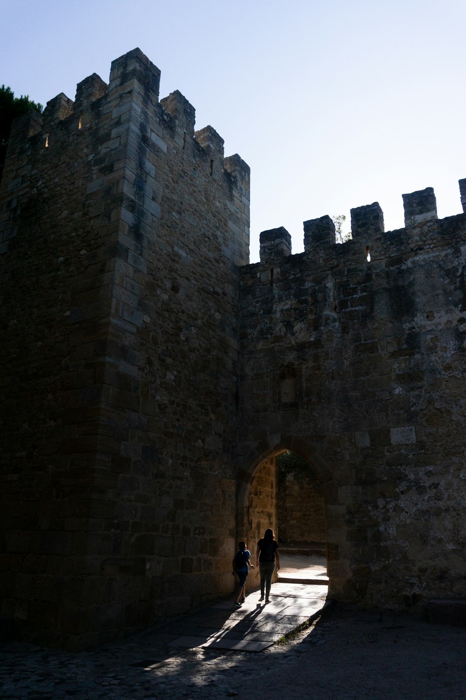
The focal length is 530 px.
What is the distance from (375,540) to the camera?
22.2ft

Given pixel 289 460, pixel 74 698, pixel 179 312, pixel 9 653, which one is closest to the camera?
pixel 74 698

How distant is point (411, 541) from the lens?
21.5 ft

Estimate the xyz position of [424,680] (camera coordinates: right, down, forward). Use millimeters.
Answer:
(1442, 2486, 4016)

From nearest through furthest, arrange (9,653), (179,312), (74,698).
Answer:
(74,698)
(9,653)
(179,312)

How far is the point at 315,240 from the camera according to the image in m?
8.72

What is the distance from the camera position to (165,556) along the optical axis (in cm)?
641

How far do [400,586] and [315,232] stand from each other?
5.36 meters

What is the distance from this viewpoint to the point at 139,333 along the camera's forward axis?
6641 millimetres

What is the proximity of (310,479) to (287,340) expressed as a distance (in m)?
8.66

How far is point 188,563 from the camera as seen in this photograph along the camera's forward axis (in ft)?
22.3

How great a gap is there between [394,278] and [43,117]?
20.2ft

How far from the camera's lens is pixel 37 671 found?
4.41 metres

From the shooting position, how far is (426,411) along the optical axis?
695cm

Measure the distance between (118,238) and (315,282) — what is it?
10.9 feet

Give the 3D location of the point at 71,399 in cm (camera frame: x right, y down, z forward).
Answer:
(-185, 56, 610)

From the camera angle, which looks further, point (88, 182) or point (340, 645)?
point (88, 182)

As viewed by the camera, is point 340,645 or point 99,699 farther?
point 340,645

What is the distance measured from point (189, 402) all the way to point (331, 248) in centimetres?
338

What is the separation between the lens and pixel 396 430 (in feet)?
23.2

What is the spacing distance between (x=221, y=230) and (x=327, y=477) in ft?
14.5

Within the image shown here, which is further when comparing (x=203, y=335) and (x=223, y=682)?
(x=203, y=335)

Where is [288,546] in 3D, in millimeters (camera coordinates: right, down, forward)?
(1541, 5467, 14859)
